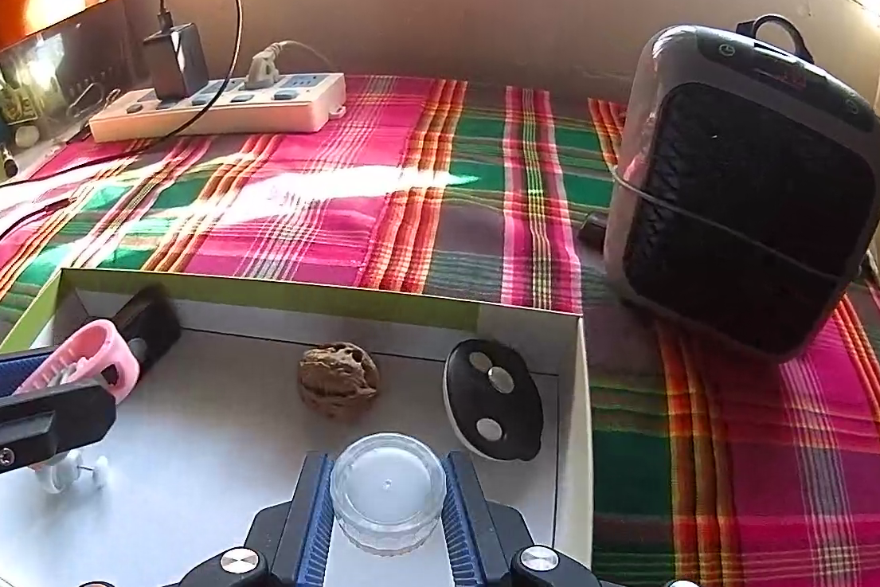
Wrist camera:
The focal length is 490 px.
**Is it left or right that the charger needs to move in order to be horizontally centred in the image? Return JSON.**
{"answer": "right"}

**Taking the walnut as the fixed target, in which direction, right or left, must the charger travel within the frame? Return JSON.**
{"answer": "right"}

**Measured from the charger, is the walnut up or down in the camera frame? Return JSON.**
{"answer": "down"}

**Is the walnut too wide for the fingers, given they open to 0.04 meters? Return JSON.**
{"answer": false}

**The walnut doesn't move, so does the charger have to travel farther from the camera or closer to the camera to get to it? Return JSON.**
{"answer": "closer"}

